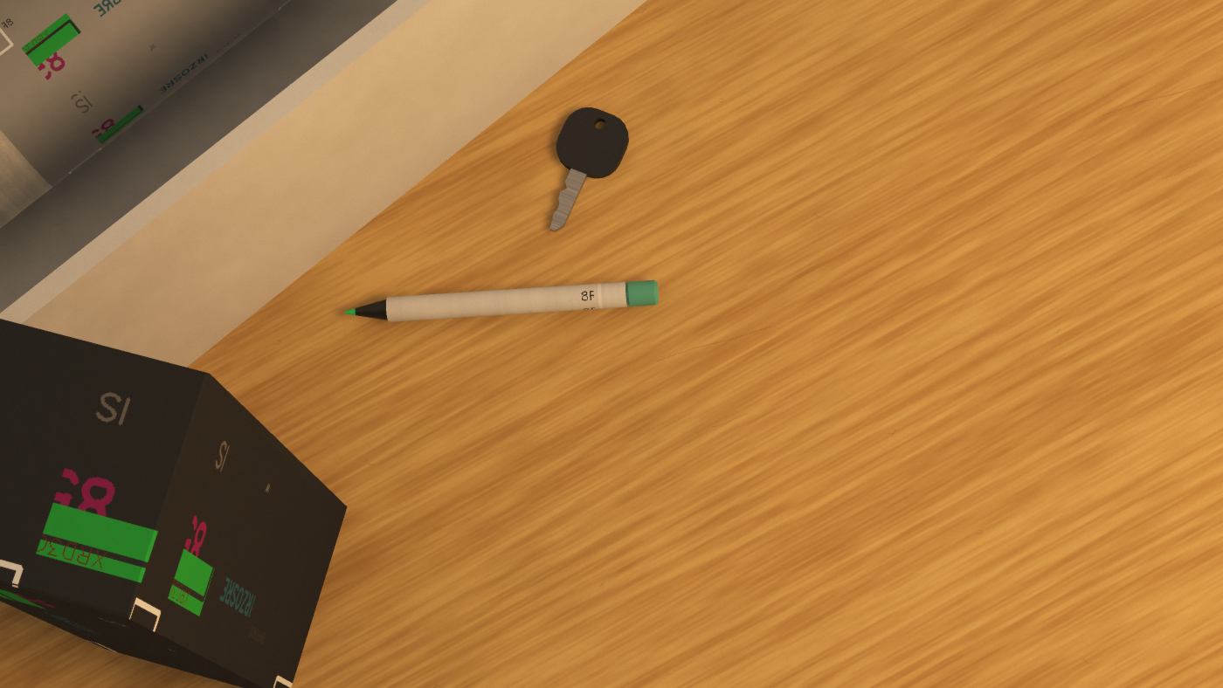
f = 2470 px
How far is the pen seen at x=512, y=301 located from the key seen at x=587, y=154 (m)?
0.061

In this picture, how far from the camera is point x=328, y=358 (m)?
0.865

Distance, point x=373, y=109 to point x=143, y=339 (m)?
0.110

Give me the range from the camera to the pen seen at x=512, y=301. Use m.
0.855

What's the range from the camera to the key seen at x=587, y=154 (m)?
0.871

